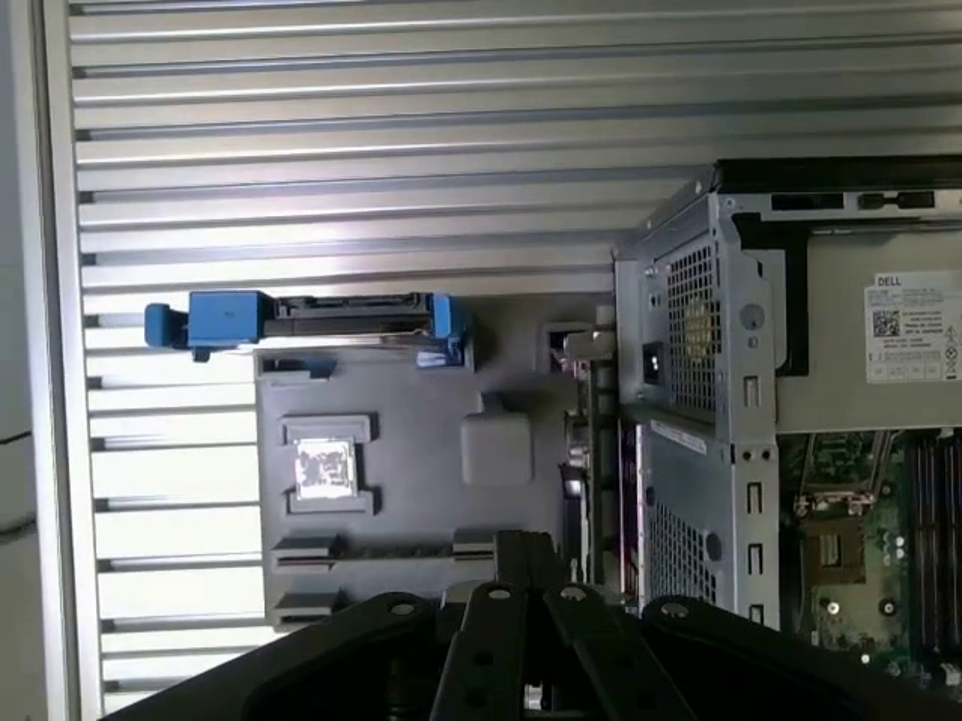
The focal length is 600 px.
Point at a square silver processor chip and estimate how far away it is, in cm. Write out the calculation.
Location: (325, 466)
Endpoints: (295, 468), (355, 468)
Apparent size = 355 - 295 = 60 px
Real size ≈ 3.6 cm
Distance from the camera = focal length * real size / apparent size = 600 * 3.6 / 60 = 36.0 cm
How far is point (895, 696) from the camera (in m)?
0.08
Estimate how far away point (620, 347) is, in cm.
37.3
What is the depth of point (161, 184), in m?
0.38
